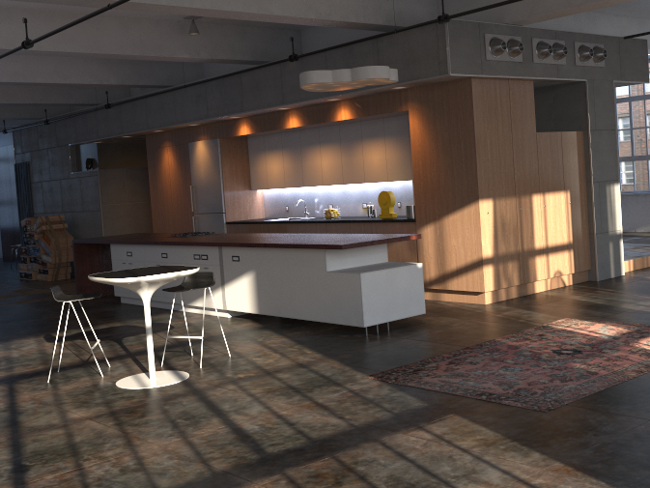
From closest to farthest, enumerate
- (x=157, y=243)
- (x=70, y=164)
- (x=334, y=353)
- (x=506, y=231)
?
(x=334, y=353) < (x=506, y=231) < (x=157, y=243) < (x=70, y=164)

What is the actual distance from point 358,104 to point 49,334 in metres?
4.91

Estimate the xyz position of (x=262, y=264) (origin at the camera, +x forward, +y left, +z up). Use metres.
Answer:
(9.97, 0.72, -0.23)

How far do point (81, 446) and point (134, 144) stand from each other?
12515 millimetres

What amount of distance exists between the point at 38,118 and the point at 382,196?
10776 millimetres

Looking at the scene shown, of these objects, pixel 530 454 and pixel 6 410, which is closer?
pixel 530 454

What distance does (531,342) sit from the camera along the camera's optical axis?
7755 millimetres

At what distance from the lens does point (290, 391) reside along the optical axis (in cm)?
671

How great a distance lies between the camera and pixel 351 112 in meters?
11.7

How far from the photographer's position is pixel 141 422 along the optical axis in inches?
242

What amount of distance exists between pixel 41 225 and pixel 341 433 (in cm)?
1336

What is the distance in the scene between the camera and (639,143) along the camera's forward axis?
60.3ft

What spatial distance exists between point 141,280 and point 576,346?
3763 millimetres

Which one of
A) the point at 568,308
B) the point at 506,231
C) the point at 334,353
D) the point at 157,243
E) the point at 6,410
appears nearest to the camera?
the point at 6,410

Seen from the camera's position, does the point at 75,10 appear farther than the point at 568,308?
Yes

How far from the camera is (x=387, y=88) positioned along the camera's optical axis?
10639mm

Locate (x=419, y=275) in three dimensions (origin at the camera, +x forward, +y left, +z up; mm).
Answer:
(9187, -1021, -342)

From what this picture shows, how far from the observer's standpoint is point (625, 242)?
49.0 feet

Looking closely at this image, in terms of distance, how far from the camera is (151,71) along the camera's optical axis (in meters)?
14.8

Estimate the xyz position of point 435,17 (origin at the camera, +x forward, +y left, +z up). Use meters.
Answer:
(10.95, -1.42, 2.93)

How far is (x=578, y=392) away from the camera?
5.99 m

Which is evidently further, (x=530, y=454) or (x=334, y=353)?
(x=334, y=353)

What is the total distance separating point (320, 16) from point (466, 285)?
363cm
